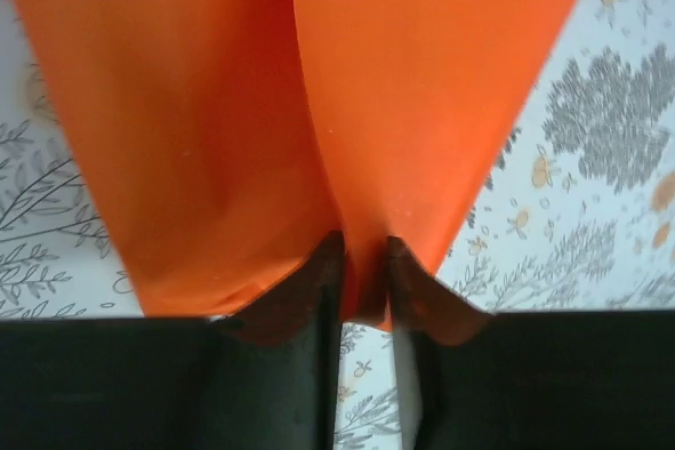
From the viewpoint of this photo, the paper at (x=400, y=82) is 6 in away.
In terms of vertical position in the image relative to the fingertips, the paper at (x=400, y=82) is further up.
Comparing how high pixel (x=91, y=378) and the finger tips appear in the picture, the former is lower.
